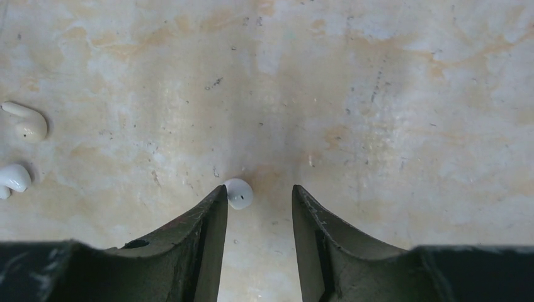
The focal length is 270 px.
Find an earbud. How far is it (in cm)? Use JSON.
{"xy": [32, 128], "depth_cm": 15.9}
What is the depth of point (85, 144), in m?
0.170
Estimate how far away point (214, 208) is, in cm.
10.6
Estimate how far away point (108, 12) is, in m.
0.150
